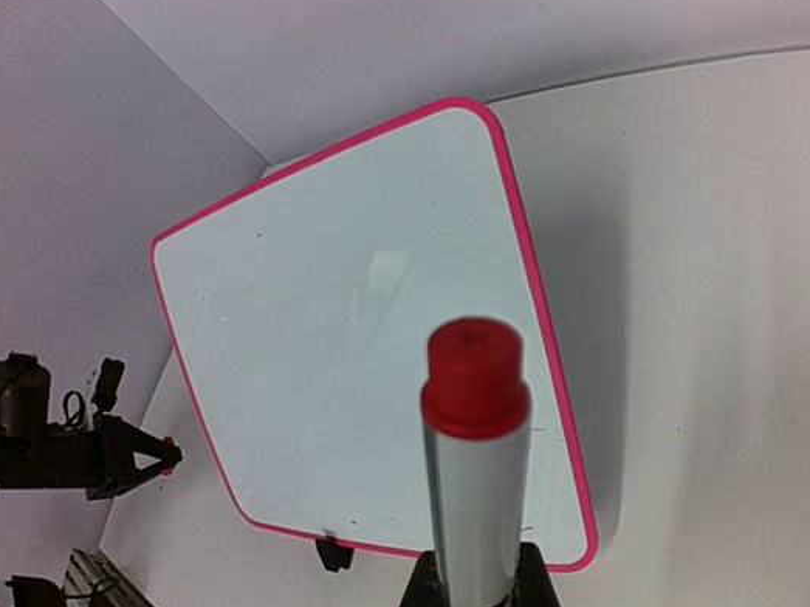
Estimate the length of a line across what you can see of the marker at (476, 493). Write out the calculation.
Physical size ≈ 1.2 cm
Endpoints: (429, 497), (525, 489)
Size in the image = √((525 − 429)² + (497 − 489)²) = 96 px
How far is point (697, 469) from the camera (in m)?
0.312
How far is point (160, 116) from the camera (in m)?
0.734
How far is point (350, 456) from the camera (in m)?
0.356
